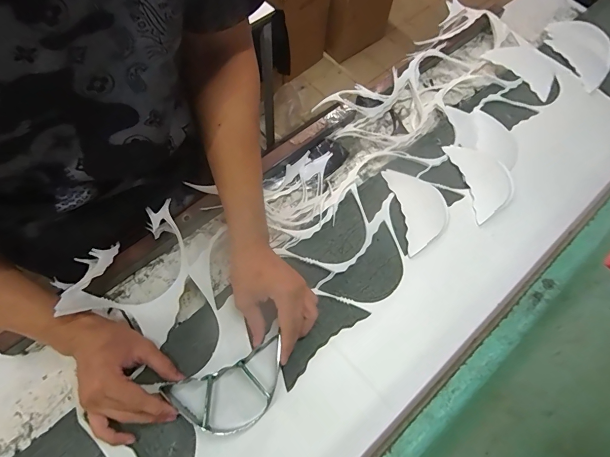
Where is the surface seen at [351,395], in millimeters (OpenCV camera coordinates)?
(55, 197, 429)

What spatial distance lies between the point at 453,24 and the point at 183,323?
0.824 meters

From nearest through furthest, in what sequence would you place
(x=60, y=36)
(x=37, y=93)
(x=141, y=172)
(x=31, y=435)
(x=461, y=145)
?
(x=60, y=36) → (x=37, y=93) → (x=141, y=172) → (x=31, y=435) → (x=461, y=145)

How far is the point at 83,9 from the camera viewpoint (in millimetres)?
224

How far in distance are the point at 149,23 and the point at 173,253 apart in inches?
12.80

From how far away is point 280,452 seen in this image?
40.6 cm

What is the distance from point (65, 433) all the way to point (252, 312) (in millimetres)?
241

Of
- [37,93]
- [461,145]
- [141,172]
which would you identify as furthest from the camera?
[461,145]

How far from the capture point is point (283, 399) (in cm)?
42.8

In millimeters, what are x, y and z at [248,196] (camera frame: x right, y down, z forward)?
(-68, -38, 432)

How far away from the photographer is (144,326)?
1.432ft

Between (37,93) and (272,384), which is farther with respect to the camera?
(272,384)

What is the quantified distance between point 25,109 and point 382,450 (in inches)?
15.88

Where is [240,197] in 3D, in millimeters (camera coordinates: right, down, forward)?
(-78, -38, 429)

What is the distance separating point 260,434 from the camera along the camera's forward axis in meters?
0.413

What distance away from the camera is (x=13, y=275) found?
1.250 feet

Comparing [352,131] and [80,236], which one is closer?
[80,236]

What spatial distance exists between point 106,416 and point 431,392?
13.42 inches

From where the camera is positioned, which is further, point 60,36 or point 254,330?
point 254,330

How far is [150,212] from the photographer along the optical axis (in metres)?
0.449

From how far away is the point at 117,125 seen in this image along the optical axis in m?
0.314

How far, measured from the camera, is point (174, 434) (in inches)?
16.15

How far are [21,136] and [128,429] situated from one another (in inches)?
12.59
